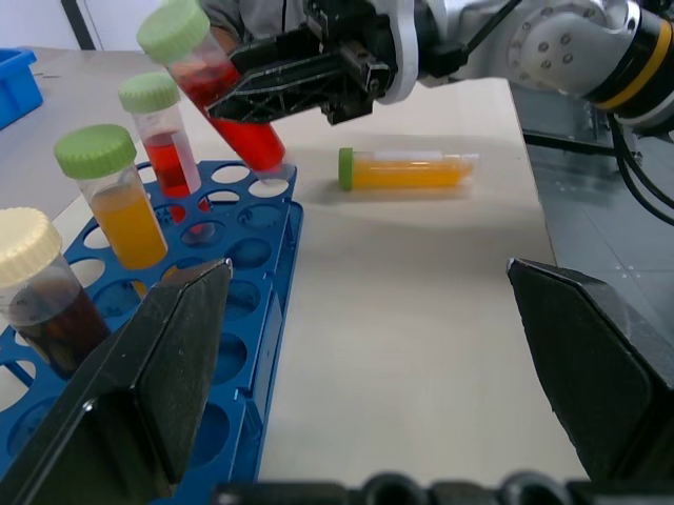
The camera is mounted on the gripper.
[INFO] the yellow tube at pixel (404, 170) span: 11 centimeters
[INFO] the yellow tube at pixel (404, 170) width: 3 centimeters
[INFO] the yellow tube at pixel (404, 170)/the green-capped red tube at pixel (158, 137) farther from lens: the yellow tube
